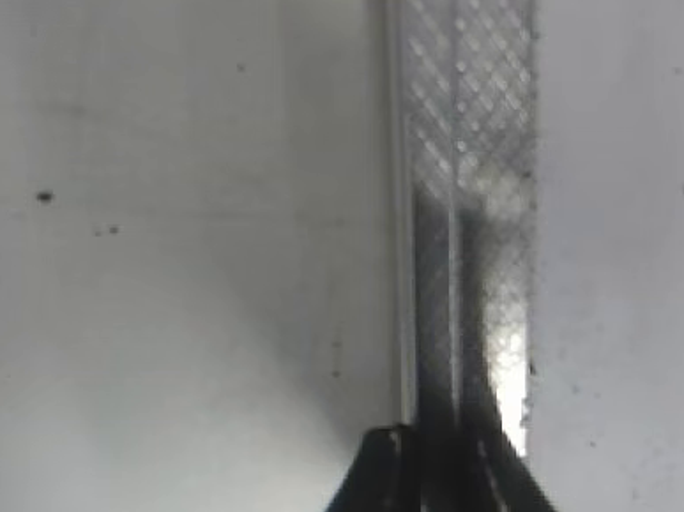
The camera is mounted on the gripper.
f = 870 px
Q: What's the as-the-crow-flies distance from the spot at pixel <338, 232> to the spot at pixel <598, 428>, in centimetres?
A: 5 cm
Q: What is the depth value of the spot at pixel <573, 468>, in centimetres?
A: 12 cm
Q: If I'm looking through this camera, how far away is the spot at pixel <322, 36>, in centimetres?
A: 11 cm
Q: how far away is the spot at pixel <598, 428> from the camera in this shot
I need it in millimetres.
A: 120 mm
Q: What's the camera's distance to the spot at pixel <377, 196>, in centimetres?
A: 11 cm
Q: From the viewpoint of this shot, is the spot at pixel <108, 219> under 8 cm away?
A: no
